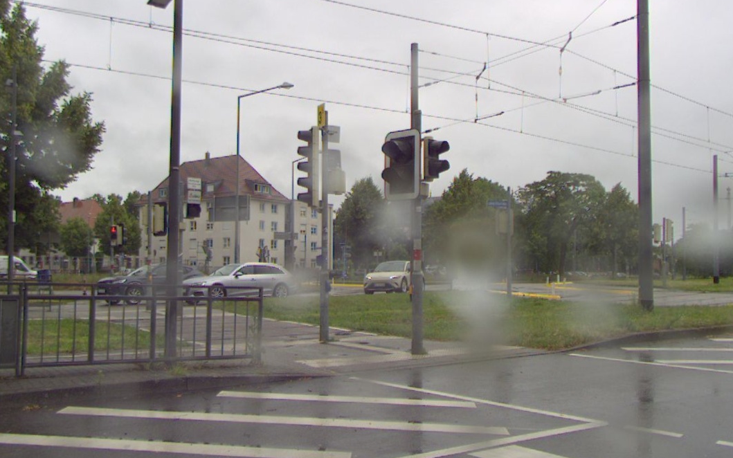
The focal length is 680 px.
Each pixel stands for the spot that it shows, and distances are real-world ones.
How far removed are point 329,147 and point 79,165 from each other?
2203cm

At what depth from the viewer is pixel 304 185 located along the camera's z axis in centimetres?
1218

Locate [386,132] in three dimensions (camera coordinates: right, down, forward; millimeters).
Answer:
(274, -1366, 10206)

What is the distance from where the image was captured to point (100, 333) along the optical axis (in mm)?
11603

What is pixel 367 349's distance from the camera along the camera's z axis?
32.6 feet

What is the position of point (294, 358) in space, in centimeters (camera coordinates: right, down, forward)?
(-96, 165, 894)

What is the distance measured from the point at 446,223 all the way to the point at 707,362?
68500 mm

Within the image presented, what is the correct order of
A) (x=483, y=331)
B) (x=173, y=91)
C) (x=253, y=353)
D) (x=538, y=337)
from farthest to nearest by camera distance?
(x=483, y=331) > (x=538, y=337) > (x=253, y=353) > (x=173, y=91)

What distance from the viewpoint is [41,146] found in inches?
1173

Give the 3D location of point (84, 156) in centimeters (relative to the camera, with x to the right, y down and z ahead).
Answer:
(-1319, -327, 3078)

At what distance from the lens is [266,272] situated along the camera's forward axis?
24.9 metres

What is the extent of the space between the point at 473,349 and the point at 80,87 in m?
25.3

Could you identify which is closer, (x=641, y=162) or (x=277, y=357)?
(x=277, y=357)

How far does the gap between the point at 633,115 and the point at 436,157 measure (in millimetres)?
9474

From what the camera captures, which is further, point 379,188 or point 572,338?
point 572,338

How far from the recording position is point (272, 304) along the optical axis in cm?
1963

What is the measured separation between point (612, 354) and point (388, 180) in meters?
4.01

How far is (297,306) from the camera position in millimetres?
19140

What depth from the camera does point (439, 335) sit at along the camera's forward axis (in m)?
12.3

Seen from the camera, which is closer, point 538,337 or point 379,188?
point 379,188

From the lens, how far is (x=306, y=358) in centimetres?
892

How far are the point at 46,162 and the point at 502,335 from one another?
2367 centimetres

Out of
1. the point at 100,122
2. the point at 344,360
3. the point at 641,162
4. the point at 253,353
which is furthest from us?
the point at 100,122
